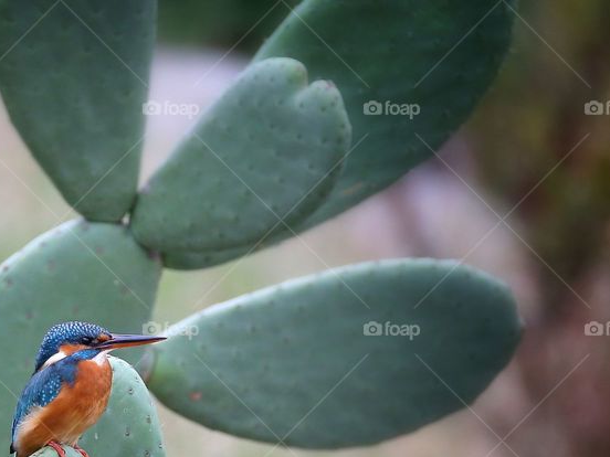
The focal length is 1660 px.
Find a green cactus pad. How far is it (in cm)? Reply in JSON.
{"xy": [342, 352], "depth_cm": 95.0}
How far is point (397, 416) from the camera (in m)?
0.96
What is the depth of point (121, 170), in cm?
89.6
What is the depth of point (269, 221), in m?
0.89
